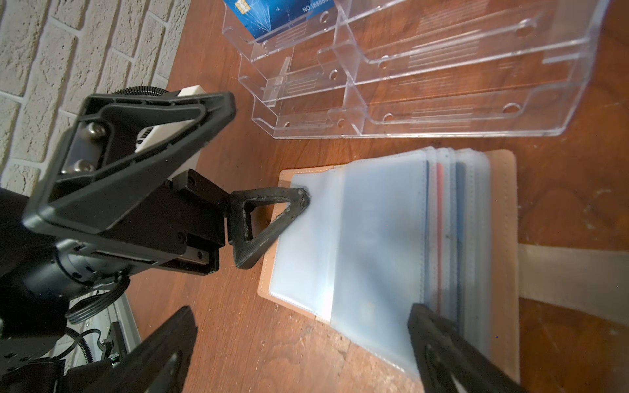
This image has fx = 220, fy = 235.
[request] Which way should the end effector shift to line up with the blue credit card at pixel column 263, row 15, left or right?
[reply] left
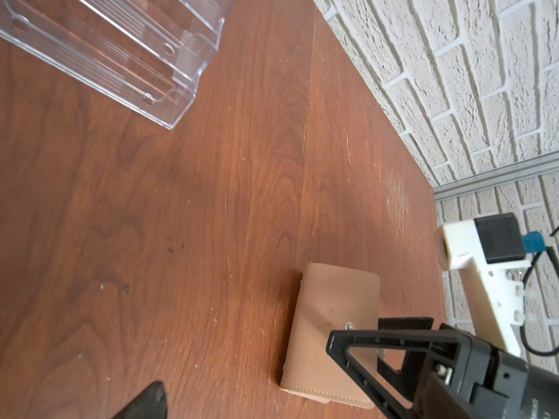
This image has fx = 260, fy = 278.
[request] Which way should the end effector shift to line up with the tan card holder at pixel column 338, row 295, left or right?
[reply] right
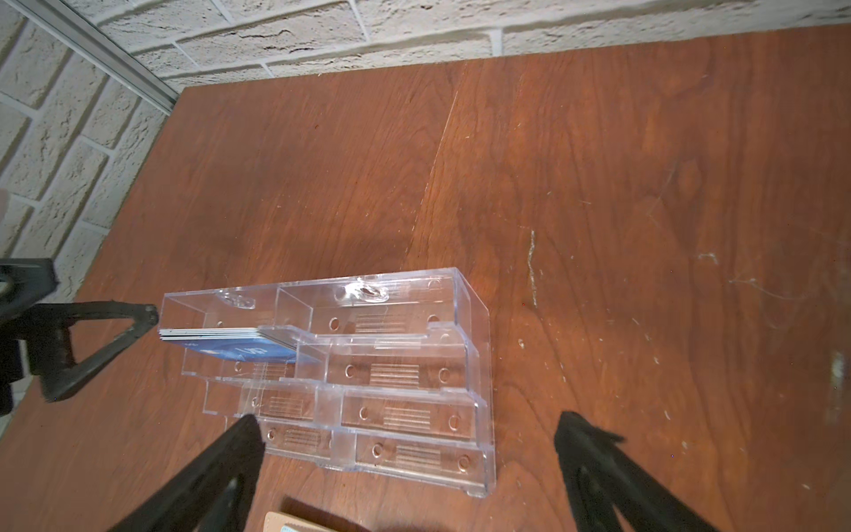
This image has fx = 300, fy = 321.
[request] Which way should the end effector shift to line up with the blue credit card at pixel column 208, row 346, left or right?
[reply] left
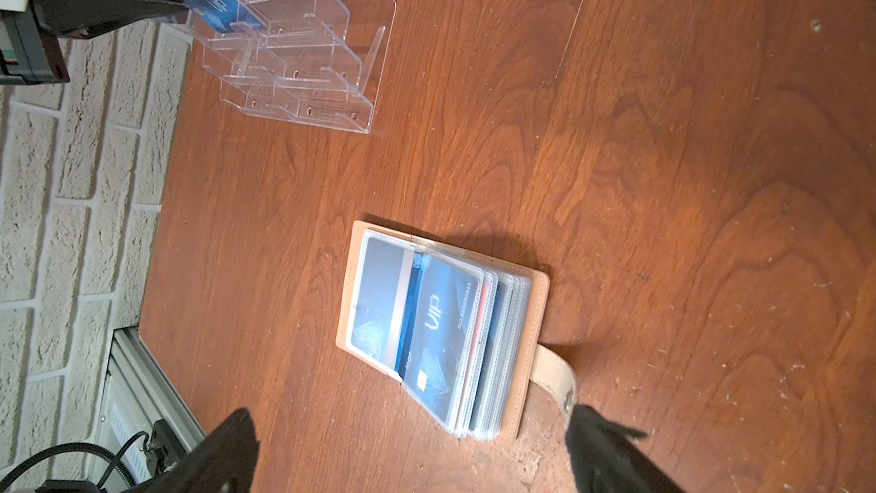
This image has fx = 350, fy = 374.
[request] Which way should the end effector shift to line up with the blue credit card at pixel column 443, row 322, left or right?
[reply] right
